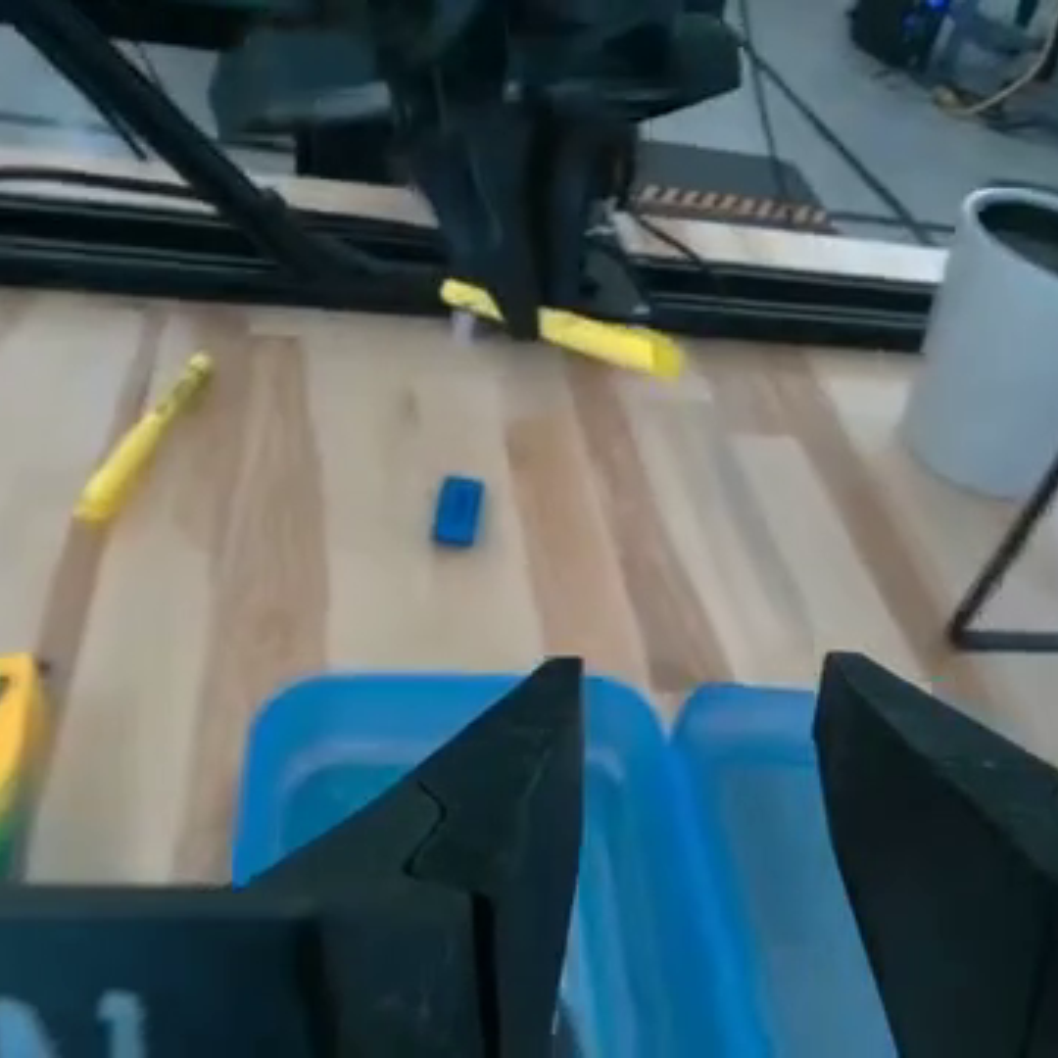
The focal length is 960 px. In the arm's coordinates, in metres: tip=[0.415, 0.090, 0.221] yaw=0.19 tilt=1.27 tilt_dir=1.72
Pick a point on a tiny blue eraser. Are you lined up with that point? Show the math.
Tiny blue eraser: at (456, 512)
Going straight down, the gripper lands: below the image
Error right in the image: about -0.056 m
Error up in the image: about 0.284 m
Image right, in the arm's axes = (cos(yaw), sin(yaw)) = (cos(0.19), sin(0.19)) = (0.982, 0.189)
Image up, in the arm's axes = (-sin(yaw), cos(yaw)) = (-0.189, 0.982)
Move = error right * image right + error up * image up = -0.056 * (0.982, 0.189) + 0.284 * (-0.189, 0.982) = (-0.109, 0.268) m
Target = tip + move = (0.415, 0.090) + (-0.109, 0.268) = (0.306, 0.358) m
Length of the move = sqrt((-0.109)^2 + 0.268^2) = 0.289 m
Lined up (within 0.02 m)? 0.289 >= 0.02, so no
